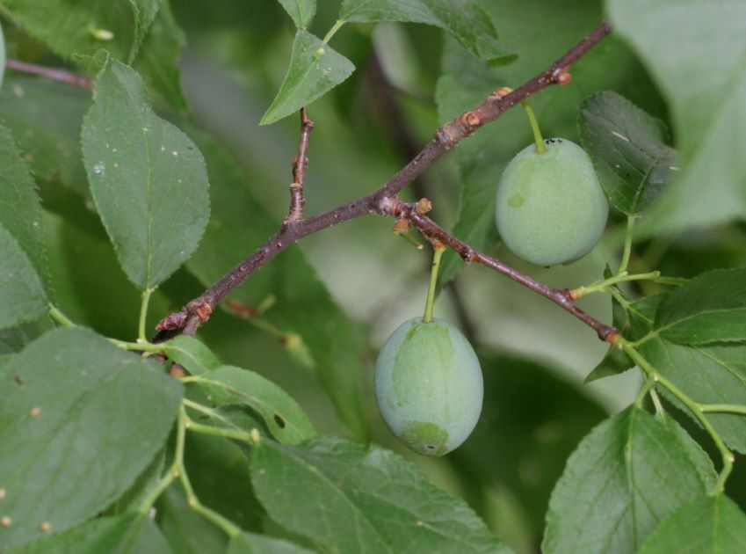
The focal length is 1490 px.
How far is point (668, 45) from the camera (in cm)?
22.6
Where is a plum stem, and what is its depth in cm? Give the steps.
Location: (433, 280)
Endpoints: (426, 322), (438, 242)
Size in the image = √((438 − 426)² + (322 − 242)²) = 81 px
Physical size ≈ 1.7 cm
Depth = focal length × physical size / size in the image = 1490 × 1.7 / 81 = 31.3 cm
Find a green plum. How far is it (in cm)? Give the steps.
Location: (430, 386)
Endpoints: (419, 317), (438, 455)
Size in the image = √((438 − 419)² + (455 − 317)²) = 139 px
Physical size ≈ 2.9 cm
Depth = focal length × physical size / size in the image = 1490 × 2.9 / 139 = 31.1 cm
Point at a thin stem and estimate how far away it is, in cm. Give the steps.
Location: (691, 407)
Endpoints: (622, 338), (731, 470)
Size in the image = √((731 − 622)² + (470 − 338)²) = 171 px
Physical size ≈ 3.5 cm
Depth = focal length × physical size / size in the image = 1490 × 3.5 / 171 = 30.5 cm
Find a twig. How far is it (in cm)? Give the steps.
Location: (393, 188)
Endpoints: (161, 325), (607, 33)
Size in the image = √((607 − 161)² + (325 − 33)²) = 533 px
Physical size ≈ 10.9 cm
Depth = focal length × physical size / size in the image = 1490 × 10.9 / 533 = 30.5 cm
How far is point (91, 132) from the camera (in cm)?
29.0
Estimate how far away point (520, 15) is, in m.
0.389
